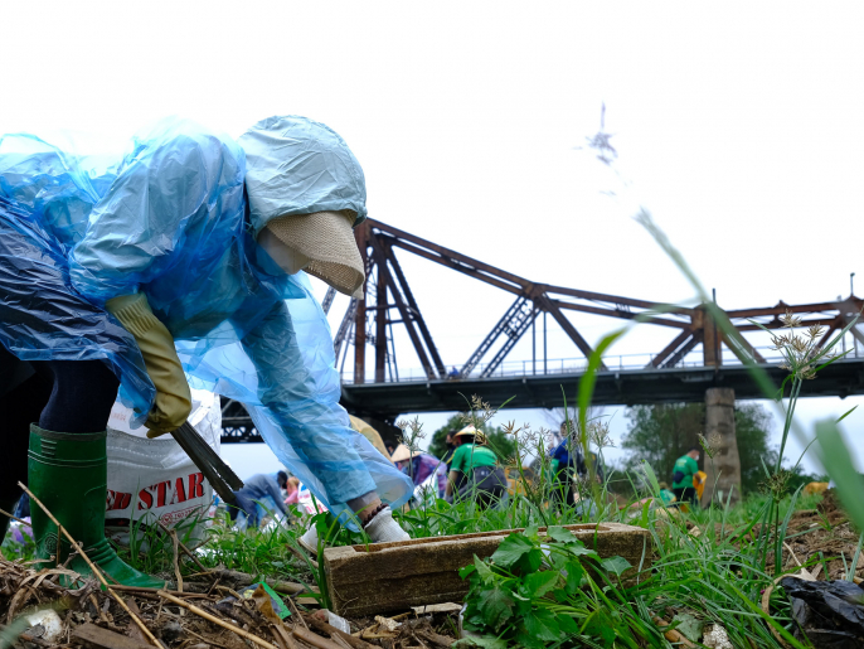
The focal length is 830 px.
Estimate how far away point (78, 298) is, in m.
1.704
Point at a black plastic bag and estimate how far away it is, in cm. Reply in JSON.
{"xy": [845, 620], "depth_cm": 110.7}
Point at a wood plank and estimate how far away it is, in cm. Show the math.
Location: (443, 565)
Edge pixels: (328, 585), (650, 534)
Apparent size = sqrt((650 - 328)**2 + (585 - 534)**2) = 326 px
Actual size ~ 57.9 cm
Depth = focal length * actual size / apparent size = 830 * 57.9 / 326 = 147.4 cm
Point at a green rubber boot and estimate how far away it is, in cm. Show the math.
Location: (76, 503)
Edge pixels: (35, 425), (122, 585)
Apparent size = sqrt((122 - 35)**2 + (585 - 425)**2) = 182 px
Actual size ~ 36.3 cm
Depth = focal length * actual size / apparent size = 830 * 36.3 / 182 = 165.5 cm
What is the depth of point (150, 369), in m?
1.715
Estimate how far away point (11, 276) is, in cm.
170.9
